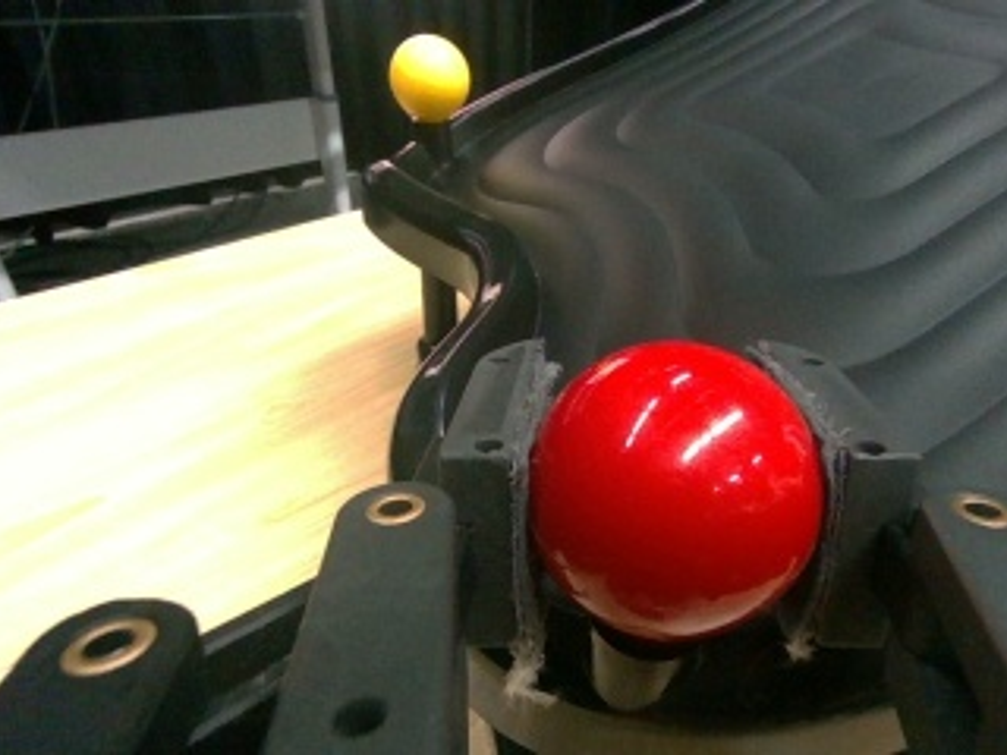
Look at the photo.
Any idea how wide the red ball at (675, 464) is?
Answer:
I'd estimate 34 mm.
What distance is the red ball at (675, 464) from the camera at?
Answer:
It's about 74 mm away.
